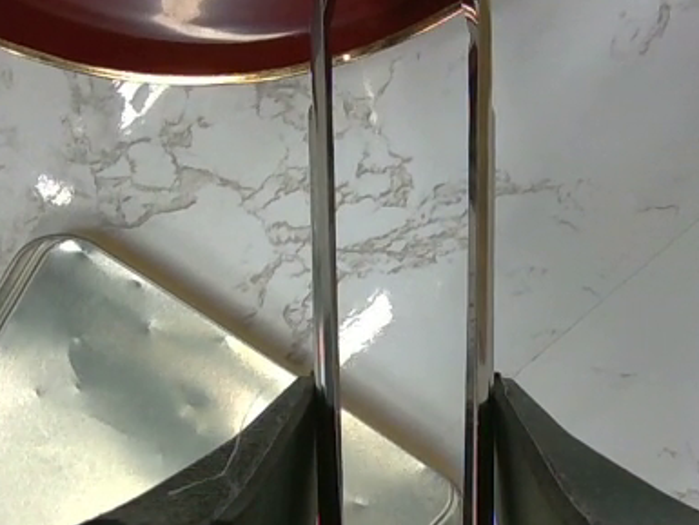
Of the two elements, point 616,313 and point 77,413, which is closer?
point 616,313

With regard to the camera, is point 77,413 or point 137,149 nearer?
point 137,149

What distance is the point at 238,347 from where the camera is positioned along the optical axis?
258 mm

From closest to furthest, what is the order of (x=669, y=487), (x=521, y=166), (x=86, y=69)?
(x=86, y=69), (x=521, y=166), (x=669, y=487)

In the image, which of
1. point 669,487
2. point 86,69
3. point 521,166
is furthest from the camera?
point 669,487

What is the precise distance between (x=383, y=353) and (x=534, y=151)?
8.8 cm

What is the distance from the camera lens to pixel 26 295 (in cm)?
26.0

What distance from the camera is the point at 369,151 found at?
0.768ft

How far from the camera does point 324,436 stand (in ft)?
0.46

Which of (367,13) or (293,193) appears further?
(293,193)

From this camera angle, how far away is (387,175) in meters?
0.24

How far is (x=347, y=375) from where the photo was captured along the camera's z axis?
25.9cm

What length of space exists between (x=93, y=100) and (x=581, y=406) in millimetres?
198

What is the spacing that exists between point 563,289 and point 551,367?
3.0 cm

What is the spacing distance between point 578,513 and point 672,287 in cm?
18.5

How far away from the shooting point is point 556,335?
0.809ft

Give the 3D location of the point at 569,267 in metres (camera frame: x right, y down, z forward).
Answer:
(0.076, 0.002, 0.239)

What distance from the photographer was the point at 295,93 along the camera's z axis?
0.23 m

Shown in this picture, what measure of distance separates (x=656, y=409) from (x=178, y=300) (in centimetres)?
17.7

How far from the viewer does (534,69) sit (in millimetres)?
221

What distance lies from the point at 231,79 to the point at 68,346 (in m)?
0.12

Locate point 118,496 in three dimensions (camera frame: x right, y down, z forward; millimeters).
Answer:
(-90, 92, 283)

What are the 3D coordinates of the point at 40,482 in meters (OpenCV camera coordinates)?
(-0.121, 0.086, 0.285)
